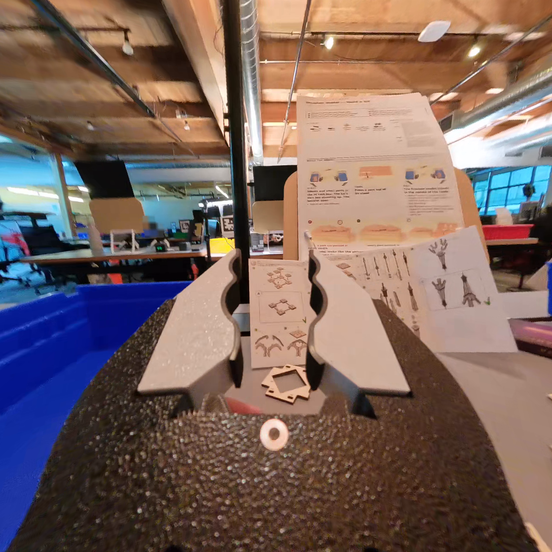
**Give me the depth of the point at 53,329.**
About 304 millimeters.

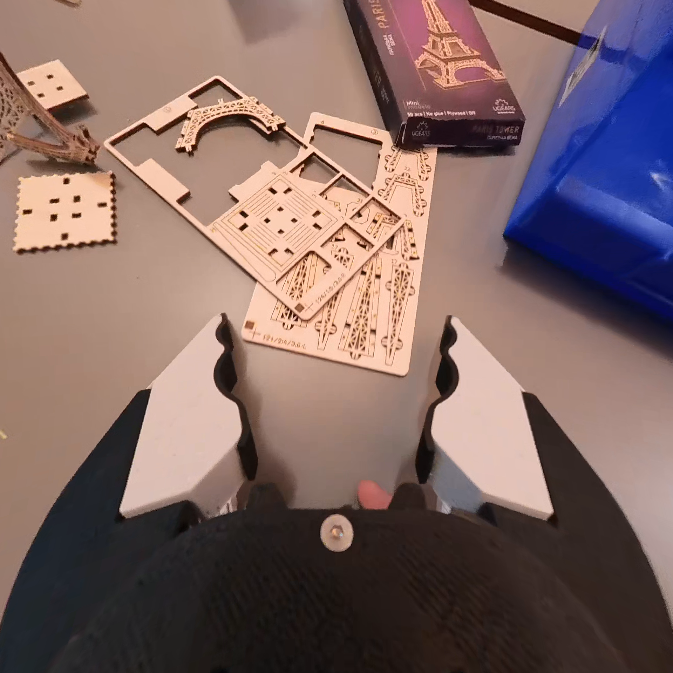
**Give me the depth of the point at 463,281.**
About 172 millimeters.

